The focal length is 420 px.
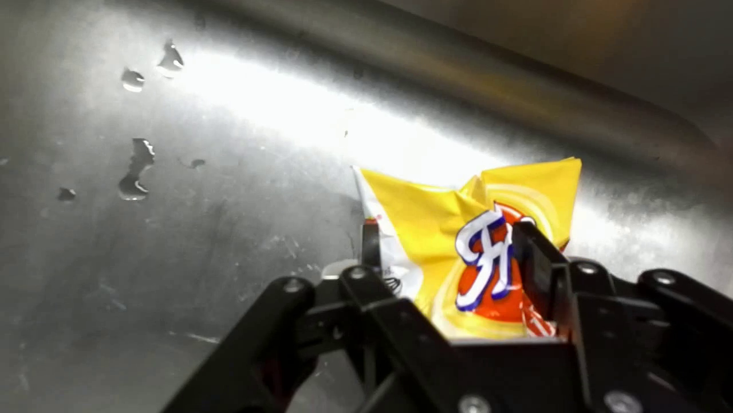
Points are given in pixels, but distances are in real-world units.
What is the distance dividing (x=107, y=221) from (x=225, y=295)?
0.223 feet

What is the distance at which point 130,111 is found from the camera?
20.9 centimetres

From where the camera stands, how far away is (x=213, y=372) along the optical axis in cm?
8.7

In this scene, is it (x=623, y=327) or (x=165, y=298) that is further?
(x=165, y=298)

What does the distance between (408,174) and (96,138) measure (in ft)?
0.508

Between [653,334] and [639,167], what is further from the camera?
[639,167]

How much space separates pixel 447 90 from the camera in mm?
212

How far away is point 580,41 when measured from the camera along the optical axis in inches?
7.14

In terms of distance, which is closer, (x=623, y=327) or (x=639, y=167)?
(x=623, y=327)

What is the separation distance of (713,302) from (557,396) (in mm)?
59

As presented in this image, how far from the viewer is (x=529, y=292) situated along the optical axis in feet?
0.509

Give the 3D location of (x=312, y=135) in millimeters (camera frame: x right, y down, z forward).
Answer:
(-28, -36, 211)

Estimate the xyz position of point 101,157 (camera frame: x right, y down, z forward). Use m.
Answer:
(-0.132, -0.025, 0.207)

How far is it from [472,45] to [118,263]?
0.666 feet

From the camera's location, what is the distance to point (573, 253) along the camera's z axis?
20.9 centimetres

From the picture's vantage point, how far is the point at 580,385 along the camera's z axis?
7.9cm

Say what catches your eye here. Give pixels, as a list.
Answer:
- packet (435, 223)

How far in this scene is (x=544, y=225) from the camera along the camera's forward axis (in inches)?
7.07
